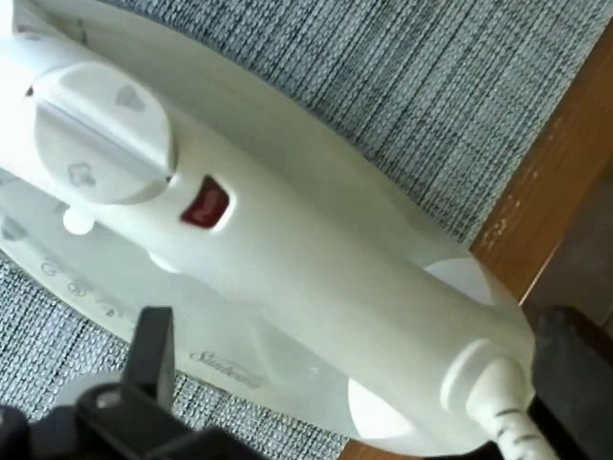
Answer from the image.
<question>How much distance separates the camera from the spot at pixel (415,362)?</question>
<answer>The depth is 17.8 centimeters.</answer>
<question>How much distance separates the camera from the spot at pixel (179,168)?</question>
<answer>The depth is 15.0 centimeters.</answer>
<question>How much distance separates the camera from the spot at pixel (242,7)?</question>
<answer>The depth is 26.8 centimeters.</answer>
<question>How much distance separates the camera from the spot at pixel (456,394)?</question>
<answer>The depth is 18.0 centimeters.</answer>
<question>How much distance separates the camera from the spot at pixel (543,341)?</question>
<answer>The depth is 16.3 centimeters.</answer>
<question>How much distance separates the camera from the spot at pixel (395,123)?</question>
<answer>The depth is 30.2 centimeters.</answer>
